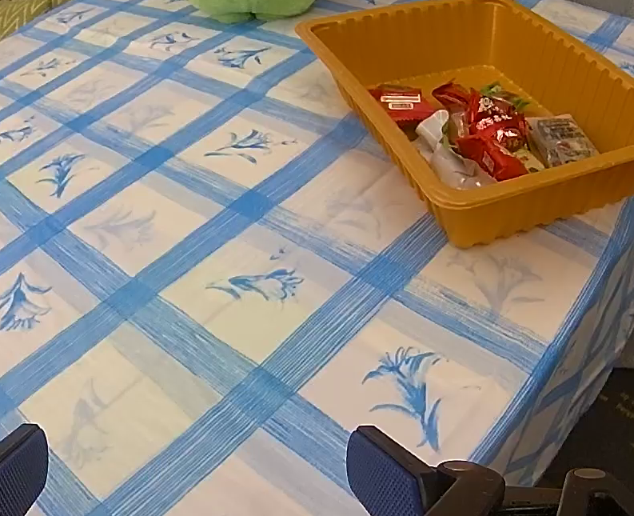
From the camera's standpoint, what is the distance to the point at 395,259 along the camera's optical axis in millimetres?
375

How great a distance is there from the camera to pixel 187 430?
0.963ft

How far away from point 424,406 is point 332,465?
5.7 centimetres

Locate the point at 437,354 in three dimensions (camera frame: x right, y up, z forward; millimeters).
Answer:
(66, -51, 318)

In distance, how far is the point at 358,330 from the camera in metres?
0.34

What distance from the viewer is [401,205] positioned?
1.348 ft

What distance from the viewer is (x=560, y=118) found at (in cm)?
43.3

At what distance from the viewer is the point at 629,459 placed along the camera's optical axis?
3.272 feet

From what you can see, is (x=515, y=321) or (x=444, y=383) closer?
(x=444, y=383)

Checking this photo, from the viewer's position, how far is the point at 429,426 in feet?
0.94

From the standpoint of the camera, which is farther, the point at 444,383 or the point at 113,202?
the point at 113,202

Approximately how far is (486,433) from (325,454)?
8.1cm

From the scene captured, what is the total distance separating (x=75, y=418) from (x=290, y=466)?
0.12 metres

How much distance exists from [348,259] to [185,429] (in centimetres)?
14.9

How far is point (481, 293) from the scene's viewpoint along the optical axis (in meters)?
0.35

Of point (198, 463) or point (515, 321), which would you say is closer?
point (198, 463)

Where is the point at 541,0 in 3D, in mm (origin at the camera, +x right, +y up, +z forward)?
(300, 326, 680)

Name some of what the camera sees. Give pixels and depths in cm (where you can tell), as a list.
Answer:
- glossy orange plastic tray [559,210]: 36.7 cm
- thin tablecloth [165,251]: 39.5 cm
- snacks [479,126]
